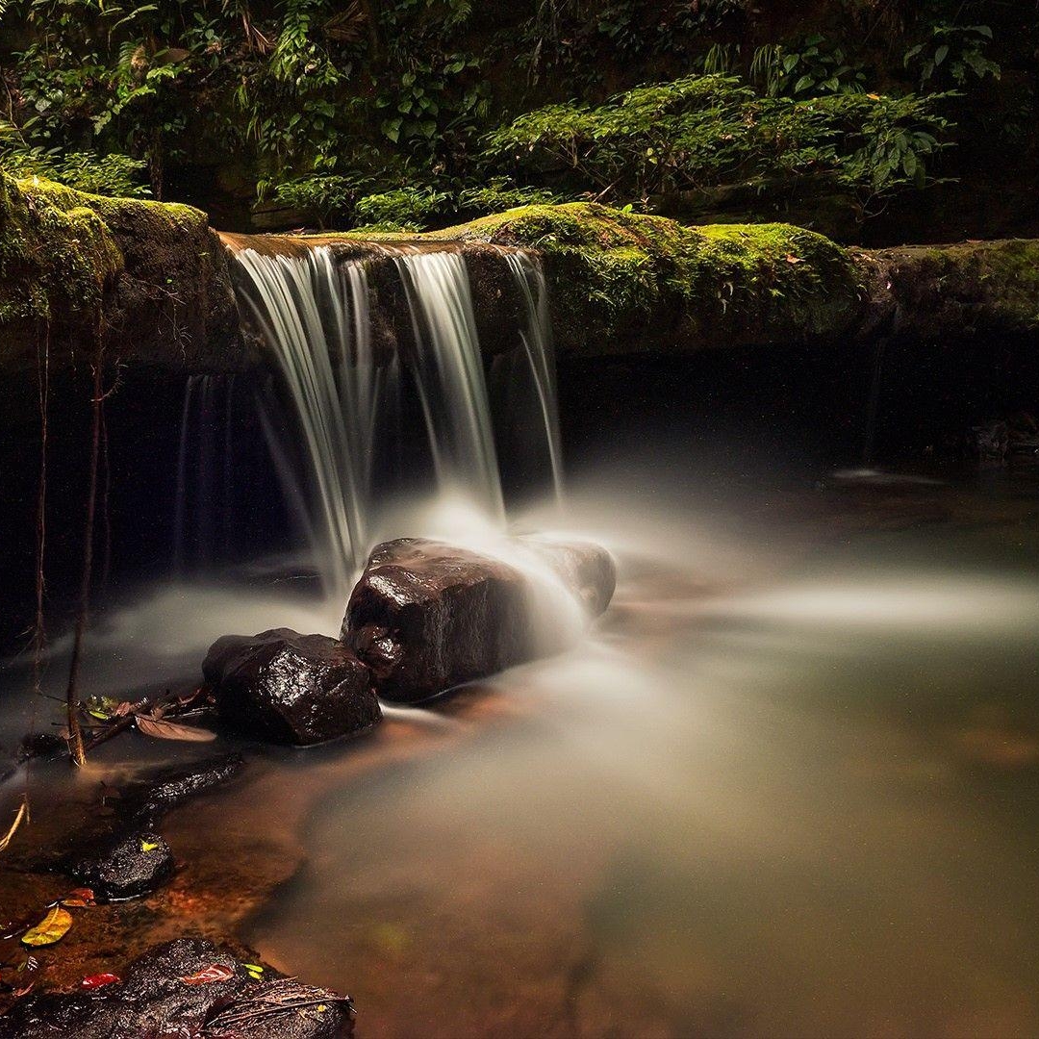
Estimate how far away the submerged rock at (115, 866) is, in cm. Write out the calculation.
Opposite edges: (80, 883), (166, 841)
True size ~ 27.9 cm
Size in the image = sqrt((166 - 80)**2 + (883 - 841)**2) = 96 px
Focal length ~ 940 px
Distance from the camera = focal length * true size / size in the image = 940 * 27.9 / 96 = 273.2 cm
